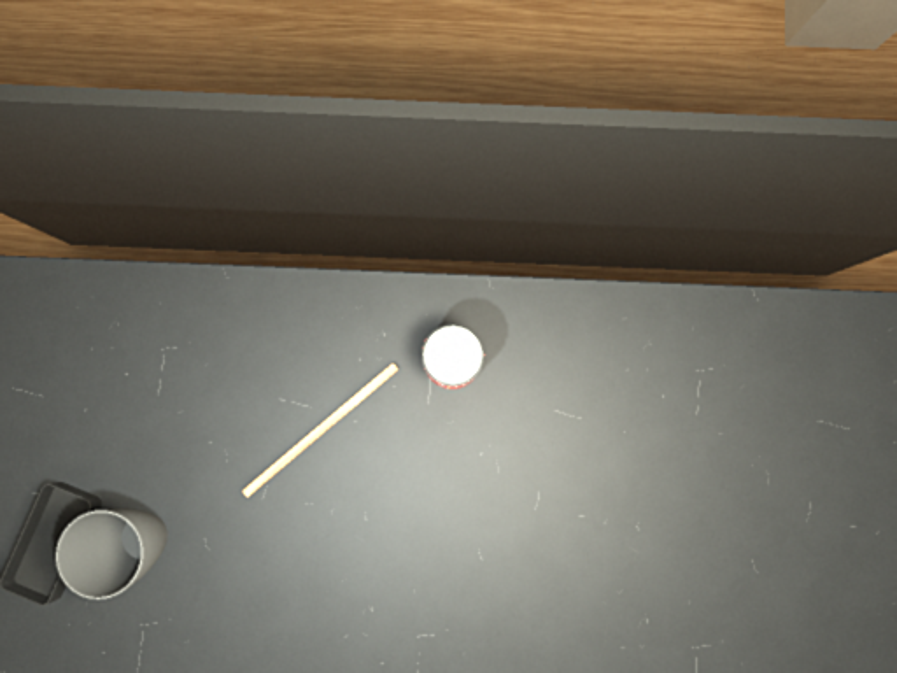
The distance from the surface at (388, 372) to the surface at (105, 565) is 418 mm.
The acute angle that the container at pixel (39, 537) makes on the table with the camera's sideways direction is 68°.
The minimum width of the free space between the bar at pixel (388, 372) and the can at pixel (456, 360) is 35 mm.
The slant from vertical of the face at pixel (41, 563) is 90°.
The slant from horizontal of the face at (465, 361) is 0°.
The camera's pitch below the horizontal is 84°.
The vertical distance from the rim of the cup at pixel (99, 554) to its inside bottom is 133 mm.
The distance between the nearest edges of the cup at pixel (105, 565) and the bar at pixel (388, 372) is 105 mm.
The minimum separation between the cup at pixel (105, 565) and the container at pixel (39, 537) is 30 mm.
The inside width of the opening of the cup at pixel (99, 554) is 93 mm.
